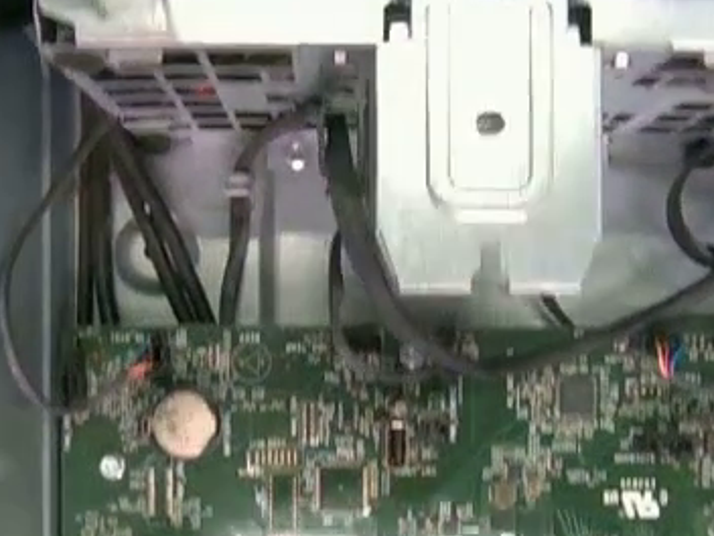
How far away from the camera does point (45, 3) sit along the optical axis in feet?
0.569

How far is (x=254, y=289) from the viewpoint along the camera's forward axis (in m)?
0.269

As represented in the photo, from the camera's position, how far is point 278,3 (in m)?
0.176

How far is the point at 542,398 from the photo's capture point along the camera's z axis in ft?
0.840

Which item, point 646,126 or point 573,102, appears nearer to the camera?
point 573,102

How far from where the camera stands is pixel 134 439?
0.822 ft

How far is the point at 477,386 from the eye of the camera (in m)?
0.255

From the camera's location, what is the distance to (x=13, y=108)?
0.736ft

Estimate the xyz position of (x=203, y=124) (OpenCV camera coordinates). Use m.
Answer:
(-0.048, -0.044, 0.253)

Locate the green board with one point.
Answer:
(595, 427)

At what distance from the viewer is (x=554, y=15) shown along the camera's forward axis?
0.177m

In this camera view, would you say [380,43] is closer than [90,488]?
Yes

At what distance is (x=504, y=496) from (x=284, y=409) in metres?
0.075

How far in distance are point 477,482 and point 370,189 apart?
0.119 m

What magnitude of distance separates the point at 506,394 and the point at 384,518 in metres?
0.055

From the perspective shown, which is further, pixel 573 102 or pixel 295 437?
pixel 295 437

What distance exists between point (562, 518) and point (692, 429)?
0.050m

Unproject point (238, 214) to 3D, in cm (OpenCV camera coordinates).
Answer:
(-4.0, -1.8, 26.9)
